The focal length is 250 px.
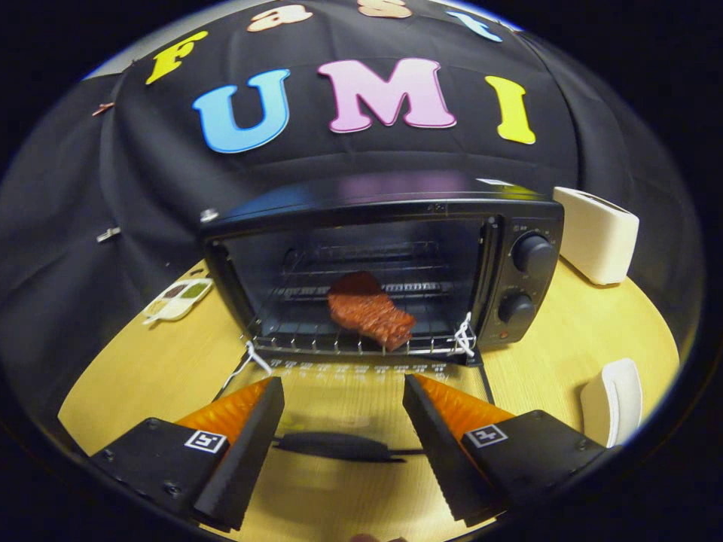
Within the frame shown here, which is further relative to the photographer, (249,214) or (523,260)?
(249,214)

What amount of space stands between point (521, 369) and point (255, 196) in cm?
78.5

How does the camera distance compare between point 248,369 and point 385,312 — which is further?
point 248,369

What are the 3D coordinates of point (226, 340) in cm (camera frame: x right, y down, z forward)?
(-19.9, 11.8, 31.3)

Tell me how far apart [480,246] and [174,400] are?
403 millimetres

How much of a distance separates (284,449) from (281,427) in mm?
29

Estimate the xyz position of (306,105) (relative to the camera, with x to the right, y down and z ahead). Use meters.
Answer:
(-0.142, -0.555, 0.544)

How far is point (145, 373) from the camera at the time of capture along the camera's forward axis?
0.809 feet

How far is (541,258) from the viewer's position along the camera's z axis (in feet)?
0.542

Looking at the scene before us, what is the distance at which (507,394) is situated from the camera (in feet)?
0.631

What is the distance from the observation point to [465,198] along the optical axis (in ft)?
0.531

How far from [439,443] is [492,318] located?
0.565ft

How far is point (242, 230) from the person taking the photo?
18.9 centimetres

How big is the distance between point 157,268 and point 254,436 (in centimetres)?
94.3

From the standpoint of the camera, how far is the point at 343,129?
0.590 metres

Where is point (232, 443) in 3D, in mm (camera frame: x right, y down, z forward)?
(-48, 77, 62)

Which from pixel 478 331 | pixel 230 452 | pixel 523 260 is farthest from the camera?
pixel 478 331

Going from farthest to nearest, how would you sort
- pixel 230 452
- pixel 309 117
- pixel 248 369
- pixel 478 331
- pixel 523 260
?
1. pixel 309 117
2. pixel 248 369
3. pixel 478 331
4. pixel 523 260
5. pixel 230 452

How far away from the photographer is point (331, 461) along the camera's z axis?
0.492 ft

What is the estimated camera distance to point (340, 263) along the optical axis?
1.234ft

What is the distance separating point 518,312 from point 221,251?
29.1 centimetres

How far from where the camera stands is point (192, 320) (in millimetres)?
365

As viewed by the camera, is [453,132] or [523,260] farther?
[453,132]
